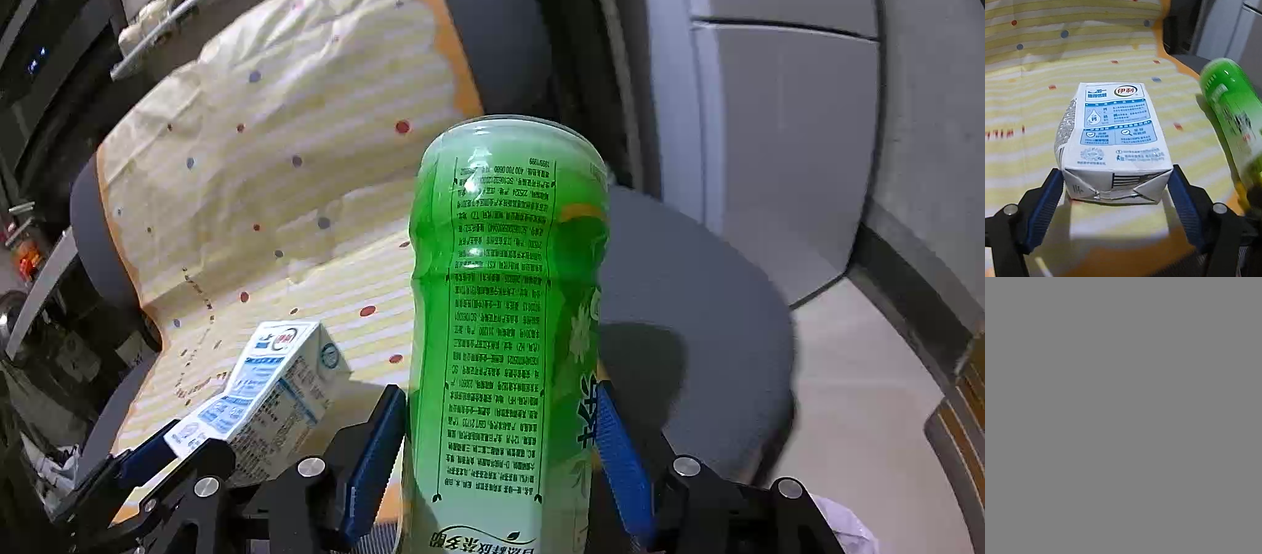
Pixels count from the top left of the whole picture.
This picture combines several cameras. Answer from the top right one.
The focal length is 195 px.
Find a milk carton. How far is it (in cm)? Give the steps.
Pixel: (1112, 137)
Endpoints: (1054, 143), (1166, 143)
Apparent size = 1166 - 1054 = 112 px
Physical size ≈ 7.3 cm
Distance from the camera = focal length × physical size / apparent size = 195 × 7.3 / 112 = 12.7 cm
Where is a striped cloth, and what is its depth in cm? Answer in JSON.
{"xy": [989, 14], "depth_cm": 21.7}
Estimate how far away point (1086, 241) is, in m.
0.113
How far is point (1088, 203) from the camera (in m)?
0.133
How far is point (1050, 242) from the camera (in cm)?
11.0
